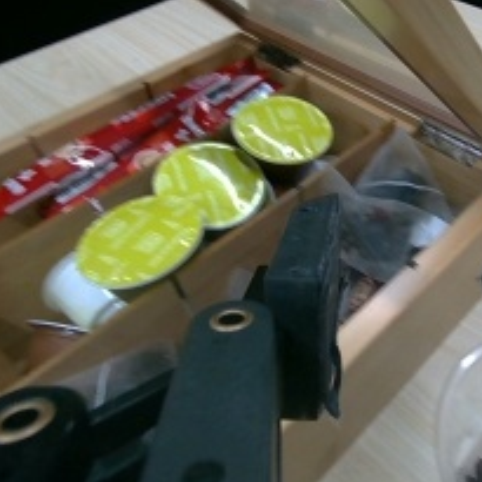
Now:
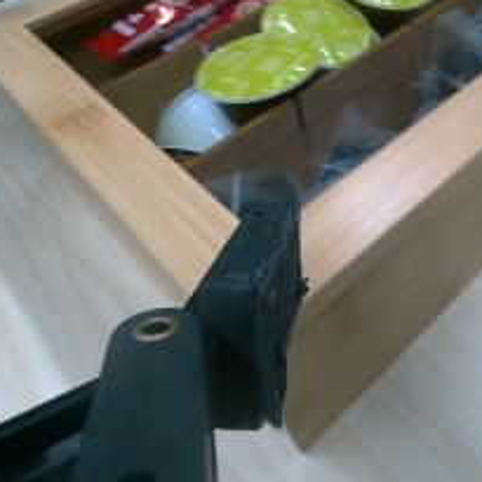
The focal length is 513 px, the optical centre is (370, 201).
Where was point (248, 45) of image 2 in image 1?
[134, 213]
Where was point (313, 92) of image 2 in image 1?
[197, 265]
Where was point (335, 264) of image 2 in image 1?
out of view
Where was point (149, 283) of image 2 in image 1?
hidden
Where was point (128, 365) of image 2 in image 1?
on the gripper
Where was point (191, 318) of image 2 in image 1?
on the gripper
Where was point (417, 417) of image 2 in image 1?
out of view
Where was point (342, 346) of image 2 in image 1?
out of view
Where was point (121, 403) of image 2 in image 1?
on the gripper
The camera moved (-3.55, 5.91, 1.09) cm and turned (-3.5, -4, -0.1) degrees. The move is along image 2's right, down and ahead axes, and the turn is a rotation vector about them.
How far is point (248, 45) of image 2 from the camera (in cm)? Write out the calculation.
In image 1: (134, 213)
Lens distortion: small
With the camera's turn undone = (134, 213) rotated by (3.5, 4, 0.1) degrees = (176, 181)
Disparity in y = 181 - 45 = 136 px
Pixels from centre = 181 - 201 = -20 px
Depth = (focal length * move down - pixels from centre * move ahead) / disparity = (513 * 5.91 - (-20) * 1.09) / 136 = (3031.83 - (-21.8)) / 136 = 3053.63 / 136 = 22.5 cm
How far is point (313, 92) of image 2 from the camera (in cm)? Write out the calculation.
In image 1: (197, 265)
Lens distortion: small
With the camera's turn undone = (197, 265) rotated by (3.5, 4, 0.1) degrees = (237, 232)
Disparity in y = 232 - 92 = 140 px
Pixels from centre = 232 - 201 = 31 px
Depth = (focal length * move down - pixels from centre * move ahead) / disparity = (513 * 5.91 - 31 * 1.09) / 140 = (3031.83 - 33.79) / 140 = 2998.04 / 140 = 21.4 cm
